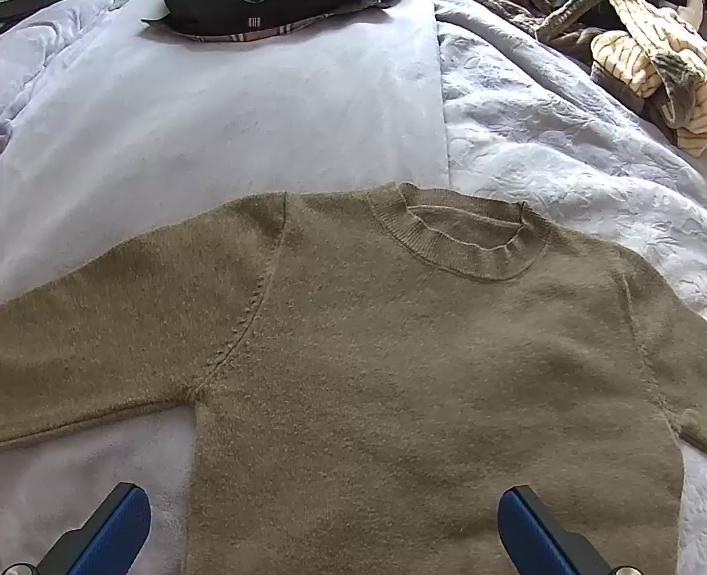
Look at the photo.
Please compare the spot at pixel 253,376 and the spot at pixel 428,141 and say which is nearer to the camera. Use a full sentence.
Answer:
Of the two, the spot at pixel 253,376 and the spot at pixel 428,141, the one nearest the camera is the spot at pixel 253,376.
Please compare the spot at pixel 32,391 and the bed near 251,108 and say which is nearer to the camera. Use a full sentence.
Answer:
Of the two, the spot at pixel 32,391 and the bed near 251,108, the one nearest the camera is the spot at pixel 32,391.
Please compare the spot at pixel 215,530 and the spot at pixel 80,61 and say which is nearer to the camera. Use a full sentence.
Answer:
Of the two, the spot at pixel 215,530 and the spot at pixel 80,61, the one nearest the camera is the spot at pixel 215,530.
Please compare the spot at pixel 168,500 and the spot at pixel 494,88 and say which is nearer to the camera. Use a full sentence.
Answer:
Of the two, the spot at pixel 168,500 and the spot at pixel 494,88, the one nearest the camera is the spot at pixel 168,500.
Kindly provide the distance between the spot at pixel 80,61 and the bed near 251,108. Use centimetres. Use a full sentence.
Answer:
The spot at pixel 80,61 and the bed near 251,108 sit about 40.9 centimetres from each other.
